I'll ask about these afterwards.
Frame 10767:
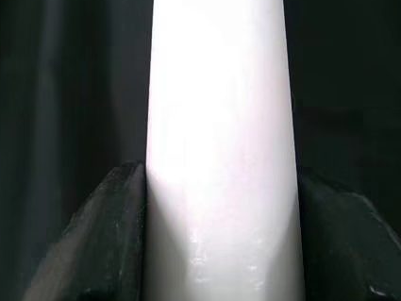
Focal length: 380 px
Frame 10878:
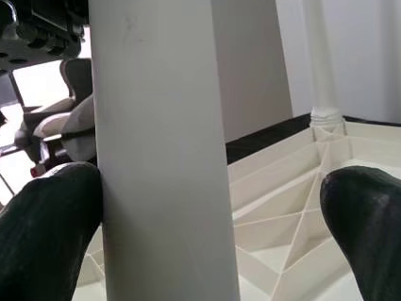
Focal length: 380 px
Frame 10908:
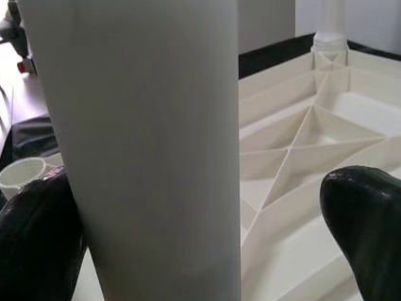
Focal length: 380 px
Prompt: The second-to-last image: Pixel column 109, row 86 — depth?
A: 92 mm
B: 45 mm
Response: A

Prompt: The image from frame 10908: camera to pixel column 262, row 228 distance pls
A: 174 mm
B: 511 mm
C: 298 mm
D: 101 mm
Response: C

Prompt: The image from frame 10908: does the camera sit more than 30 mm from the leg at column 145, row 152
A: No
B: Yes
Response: B

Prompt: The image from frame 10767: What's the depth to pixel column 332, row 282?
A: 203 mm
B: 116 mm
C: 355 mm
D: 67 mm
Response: D

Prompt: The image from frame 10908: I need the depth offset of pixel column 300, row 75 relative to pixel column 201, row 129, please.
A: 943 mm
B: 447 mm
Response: B

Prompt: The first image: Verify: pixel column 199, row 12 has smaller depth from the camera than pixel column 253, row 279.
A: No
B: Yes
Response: A

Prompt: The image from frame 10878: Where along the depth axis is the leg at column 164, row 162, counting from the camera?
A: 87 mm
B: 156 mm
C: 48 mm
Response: A

